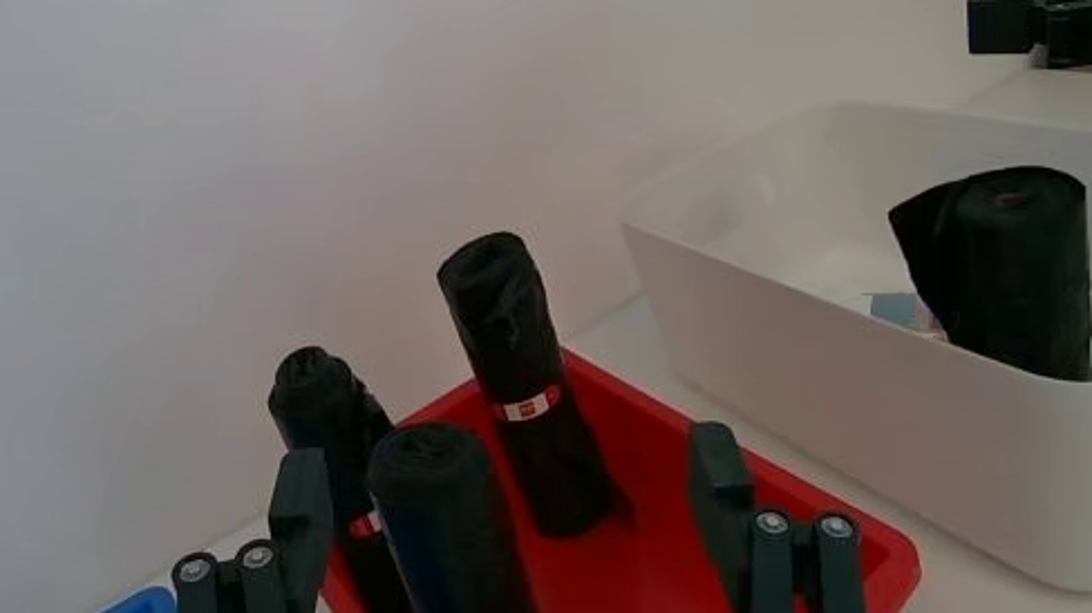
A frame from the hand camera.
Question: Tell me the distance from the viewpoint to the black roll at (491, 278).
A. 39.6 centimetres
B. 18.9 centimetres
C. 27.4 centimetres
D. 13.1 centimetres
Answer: A

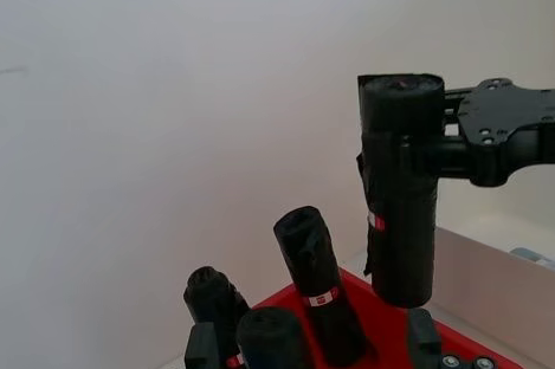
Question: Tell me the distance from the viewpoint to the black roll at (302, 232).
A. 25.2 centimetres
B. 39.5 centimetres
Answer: B

